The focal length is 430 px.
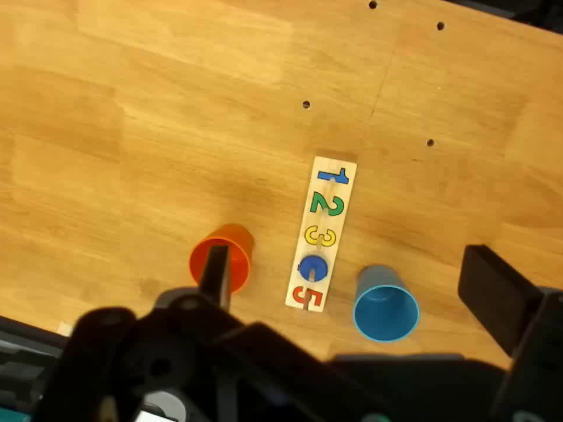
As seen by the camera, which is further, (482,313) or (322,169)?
(322,169)

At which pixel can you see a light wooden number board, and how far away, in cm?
(321, 235), 57.4 cm

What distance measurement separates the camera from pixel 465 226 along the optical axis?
1.813 ft

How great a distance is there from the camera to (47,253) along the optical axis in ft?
2.102

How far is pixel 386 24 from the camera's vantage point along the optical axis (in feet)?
1.638

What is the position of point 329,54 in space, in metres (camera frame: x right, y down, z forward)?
(0.057, -0.186, 0.515)

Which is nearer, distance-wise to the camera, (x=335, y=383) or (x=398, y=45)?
(x=335, y=383)

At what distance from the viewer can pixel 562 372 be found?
0.083 metres

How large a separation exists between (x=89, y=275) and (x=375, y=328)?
16.64 inches

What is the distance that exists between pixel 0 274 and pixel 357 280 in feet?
1.796

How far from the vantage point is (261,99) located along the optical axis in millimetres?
539

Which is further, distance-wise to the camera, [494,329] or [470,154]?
[470,154]

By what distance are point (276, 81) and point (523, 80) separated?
28.4 cm

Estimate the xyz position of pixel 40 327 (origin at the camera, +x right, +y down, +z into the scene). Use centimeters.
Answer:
(-38.6, 18.7, 68.0)

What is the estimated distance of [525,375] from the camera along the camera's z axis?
0.264 ft

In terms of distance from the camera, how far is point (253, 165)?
22.19 inches

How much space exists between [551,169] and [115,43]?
55.7cm

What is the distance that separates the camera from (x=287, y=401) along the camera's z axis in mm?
76
